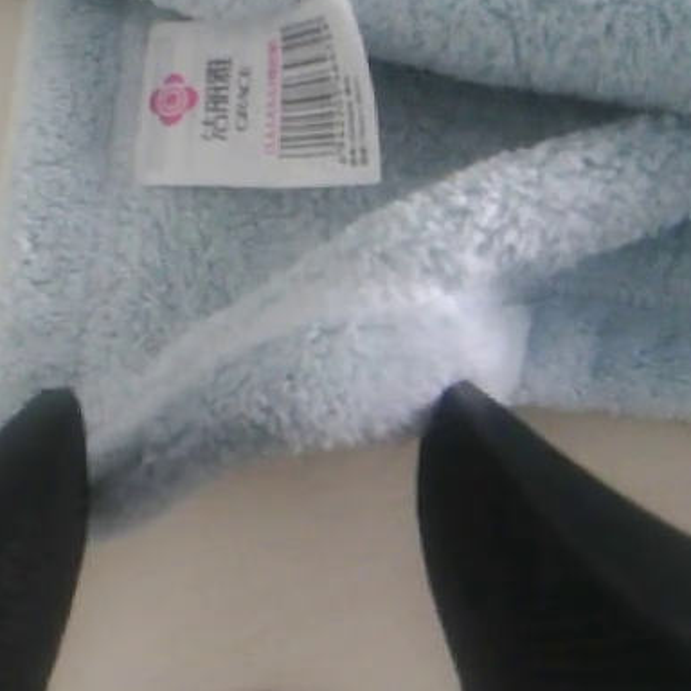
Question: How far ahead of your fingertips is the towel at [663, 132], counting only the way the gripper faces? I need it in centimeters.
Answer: Around 3.0 centimeters.

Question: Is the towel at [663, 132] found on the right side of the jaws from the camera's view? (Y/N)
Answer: Y.

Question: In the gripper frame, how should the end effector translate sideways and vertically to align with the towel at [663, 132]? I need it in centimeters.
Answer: 5.9 centimeters right / 4.2 centimeters up.

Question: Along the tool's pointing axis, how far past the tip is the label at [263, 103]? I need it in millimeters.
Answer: Around 56 millimeters.

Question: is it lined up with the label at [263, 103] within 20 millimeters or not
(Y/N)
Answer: N.

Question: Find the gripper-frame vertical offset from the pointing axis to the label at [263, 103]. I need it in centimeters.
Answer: 4.2 centimeters up.

